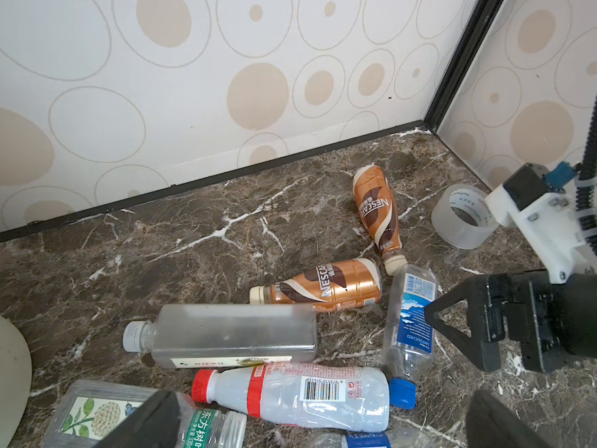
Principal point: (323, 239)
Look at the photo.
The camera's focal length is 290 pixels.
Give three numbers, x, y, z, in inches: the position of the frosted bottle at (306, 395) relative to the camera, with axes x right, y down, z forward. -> (-0.6, 5.6, 11.4)
